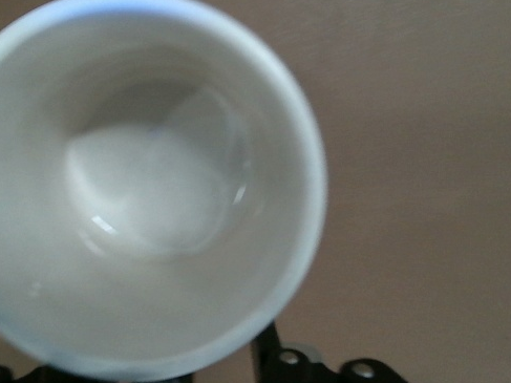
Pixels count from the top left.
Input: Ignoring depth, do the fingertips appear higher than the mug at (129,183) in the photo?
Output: No
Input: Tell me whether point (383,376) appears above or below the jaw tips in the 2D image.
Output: Below
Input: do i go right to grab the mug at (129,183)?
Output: No
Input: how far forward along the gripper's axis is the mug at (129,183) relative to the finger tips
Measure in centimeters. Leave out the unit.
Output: 1.3
